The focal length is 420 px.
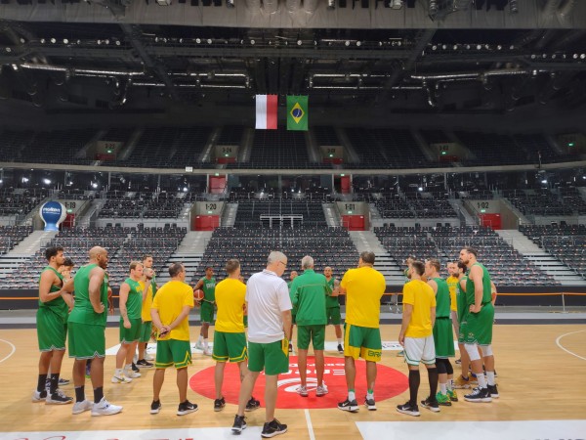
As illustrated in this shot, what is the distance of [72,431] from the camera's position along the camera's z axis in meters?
4.62

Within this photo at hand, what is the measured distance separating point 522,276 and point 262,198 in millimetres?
18051

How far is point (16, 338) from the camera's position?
417 inches

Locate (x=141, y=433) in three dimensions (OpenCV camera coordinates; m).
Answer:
(-1.65, 2.32, 4.58)

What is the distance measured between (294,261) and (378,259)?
4527mm

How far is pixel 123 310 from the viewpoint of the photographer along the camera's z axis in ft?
20.9

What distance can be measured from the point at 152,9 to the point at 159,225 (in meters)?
12.7

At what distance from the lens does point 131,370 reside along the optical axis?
23.1 feet

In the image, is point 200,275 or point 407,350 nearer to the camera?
point 407,350

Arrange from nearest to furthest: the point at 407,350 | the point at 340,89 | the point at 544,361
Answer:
1. the point at 407,350
2. the point at 544,361
3. the point at 340,89

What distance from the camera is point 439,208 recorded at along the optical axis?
2883cm

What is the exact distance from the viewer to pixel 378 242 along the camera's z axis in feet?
79.3

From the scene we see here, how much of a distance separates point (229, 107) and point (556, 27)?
90.2 feet

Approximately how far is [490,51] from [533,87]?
1367 cm

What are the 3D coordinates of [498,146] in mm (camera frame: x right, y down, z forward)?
(17458, -6262, 35688)

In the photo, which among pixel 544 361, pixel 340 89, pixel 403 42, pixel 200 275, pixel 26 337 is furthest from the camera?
pixel 340 89

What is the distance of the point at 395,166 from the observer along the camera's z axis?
107 ft

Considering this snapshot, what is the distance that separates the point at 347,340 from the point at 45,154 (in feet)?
112

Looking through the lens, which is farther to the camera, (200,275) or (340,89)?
(340,89)

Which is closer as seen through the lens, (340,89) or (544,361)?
(544,361)

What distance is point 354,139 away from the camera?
3862 centimetres

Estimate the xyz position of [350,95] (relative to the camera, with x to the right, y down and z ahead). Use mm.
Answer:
(5094, -11102, 37469)

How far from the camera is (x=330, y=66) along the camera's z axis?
3105 cm
